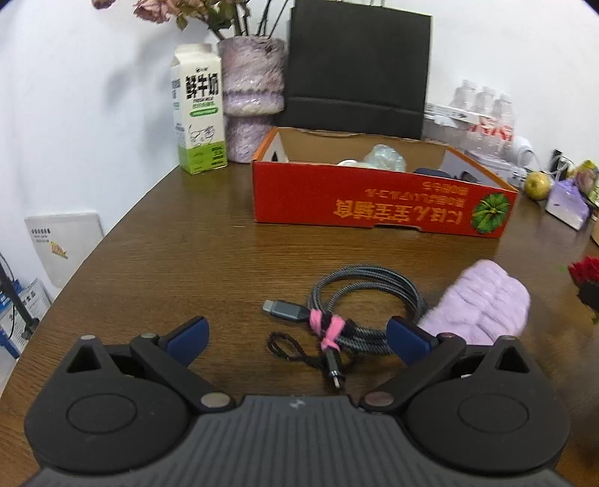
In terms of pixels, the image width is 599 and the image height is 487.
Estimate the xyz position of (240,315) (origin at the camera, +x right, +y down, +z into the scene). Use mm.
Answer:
(-42, 48, 196)

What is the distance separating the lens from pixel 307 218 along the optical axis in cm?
30.0

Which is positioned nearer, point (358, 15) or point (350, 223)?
point (350, 223)

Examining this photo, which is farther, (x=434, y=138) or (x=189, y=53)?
(x=434, y=138)

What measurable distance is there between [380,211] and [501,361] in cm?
23.3

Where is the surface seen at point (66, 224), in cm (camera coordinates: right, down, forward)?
(-74.7, -8.0, 66.9)

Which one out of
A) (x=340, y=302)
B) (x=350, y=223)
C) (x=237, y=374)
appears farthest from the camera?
(x=350, y=223)

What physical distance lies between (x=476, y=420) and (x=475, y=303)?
126mm

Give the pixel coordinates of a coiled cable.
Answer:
[359,299]

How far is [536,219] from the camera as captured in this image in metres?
0.38

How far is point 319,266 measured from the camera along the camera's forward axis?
249 millimetres

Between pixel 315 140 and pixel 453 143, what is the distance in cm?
29.2

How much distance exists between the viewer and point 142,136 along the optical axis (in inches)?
21.97

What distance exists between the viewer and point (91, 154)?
0.57m

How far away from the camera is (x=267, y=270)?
0.24m

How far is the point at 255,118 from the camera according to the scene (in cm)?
45.3

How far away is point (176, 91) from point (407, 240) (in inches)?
16.71

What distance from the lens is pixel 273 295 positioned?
214mm
